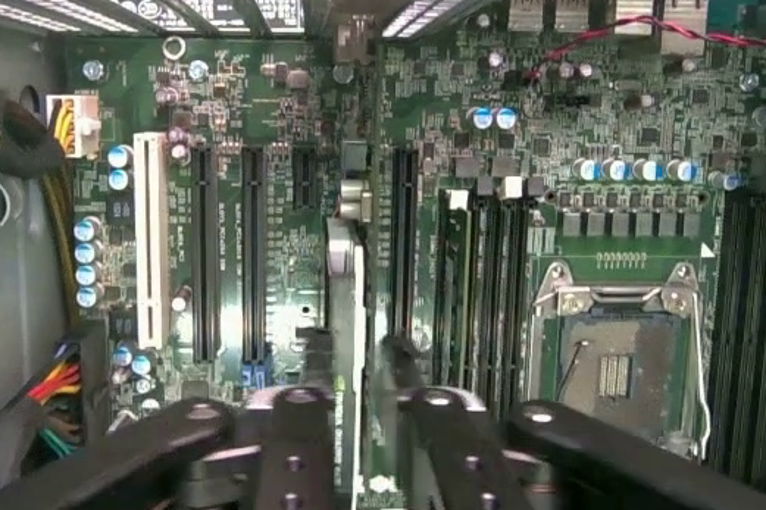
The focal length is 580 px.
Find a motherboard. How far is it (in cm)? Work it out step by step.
Position in the image: (477, 196)
Edges: (77, 275), (734, 247)
Size in pixels = √((734 − 77)² + (275 − 247)²) = 658 px
True size ≈ 27.6 cm
Distance from the camera = focal length × true size / size in pixels = 580 × 27.6 / 658 = 24.3 cm
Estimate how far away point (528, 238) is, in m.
0.24
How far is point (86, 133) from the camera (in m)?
0.21
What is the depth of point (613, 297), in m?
0.25
